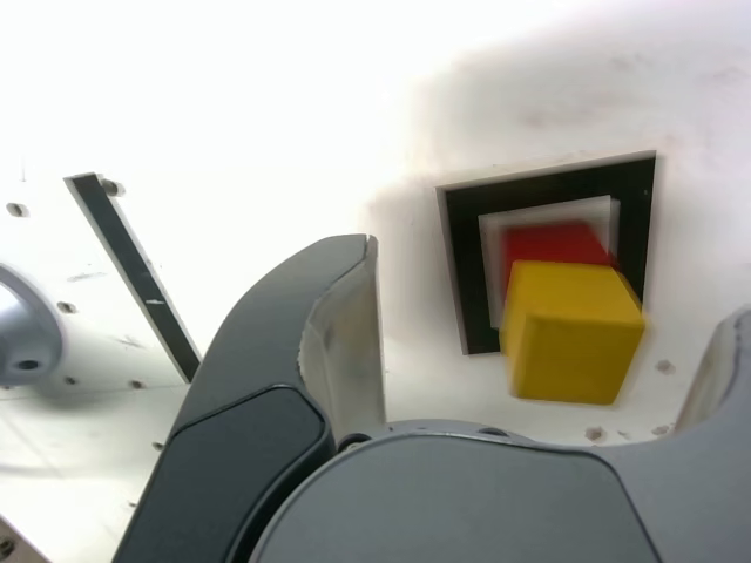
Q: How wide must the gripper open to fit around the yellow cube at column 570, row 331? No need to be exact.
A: 5 cm
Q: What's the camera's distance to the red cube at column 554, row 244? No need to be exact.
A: 20 cm
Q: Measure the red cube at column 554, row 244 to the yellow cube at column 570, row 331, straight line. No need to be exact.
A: 6 cm
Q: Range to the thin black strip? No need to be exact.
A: 27 cm
